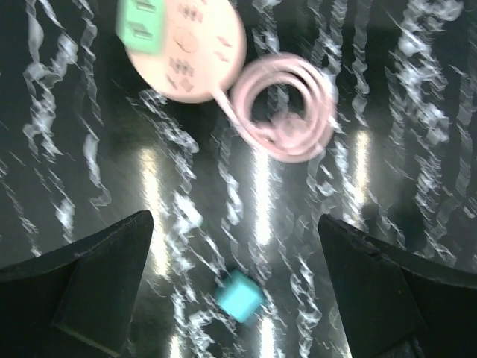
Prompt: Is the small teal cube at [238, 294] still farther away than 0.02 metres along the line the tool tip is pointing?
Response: yes

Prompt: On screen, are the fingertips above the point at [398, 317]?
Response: yes

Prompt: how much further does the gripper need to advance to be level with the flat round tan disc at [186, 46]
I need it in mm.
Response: 167 millimetres

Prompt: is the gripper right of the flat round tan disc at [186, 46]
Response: yes

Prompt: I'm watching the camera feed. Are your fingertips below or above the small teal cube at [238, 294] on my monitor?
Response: above

